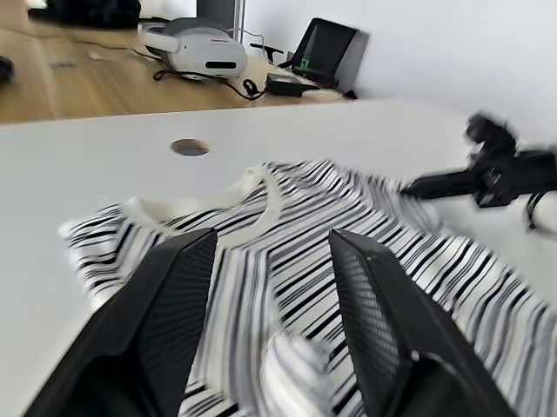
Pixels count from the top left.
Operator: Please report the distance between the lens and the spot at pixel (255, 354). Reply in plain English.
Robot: The camera is 0.167 metres from the spot at pixel (255, 354).
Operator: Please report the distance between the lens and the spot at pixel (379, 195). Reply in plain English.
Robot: The camera is 0.326 metres from the spot at pixel (379, 195).
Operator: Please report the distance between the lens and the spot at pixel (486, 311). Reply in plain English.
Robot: The camera is 0.221 metres from the spot at pixel (486, 311).
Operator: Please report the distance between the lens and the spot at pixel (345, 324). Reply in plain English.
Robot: The camera is 0.082 metres from the spot at pixel (345, 324).
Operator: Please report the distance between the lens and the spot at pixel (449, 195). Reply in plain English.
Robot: The camera is 0.313 metres from the spot at pixel (449, 195).
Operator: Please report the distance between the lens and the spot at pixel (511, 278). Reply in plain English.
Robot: The camera is 0.250 metres from the spot at pixel (511, 278).
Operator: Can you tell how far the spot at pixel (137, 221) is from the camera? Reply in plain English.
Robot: Looks like 0.223 metres.
